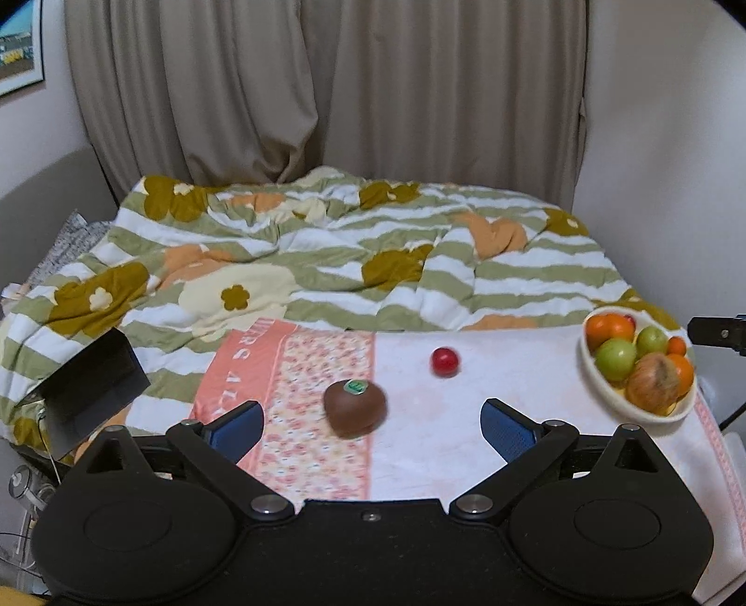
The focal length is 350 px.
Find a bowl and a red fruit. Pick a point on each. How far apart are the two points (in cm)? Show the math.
Bowl: at (612, 396), depth ≈ 31.6 cm
Red fruit: at (444, 361), depth ≈ 37.8 cm
Difference across the image ≈ 19.3 cm
Depth difference = 37.8 - 31.6 = 6.2 cm
Total distance = sqrt(difference across the image^2 + depth difference^2) = sqrt(19.3^2 + 6.2^2) = 20.3 cm
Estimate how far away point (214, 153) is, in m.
1.160
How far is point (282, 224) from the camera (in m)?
0.955
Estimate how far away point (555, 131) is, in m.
1.172
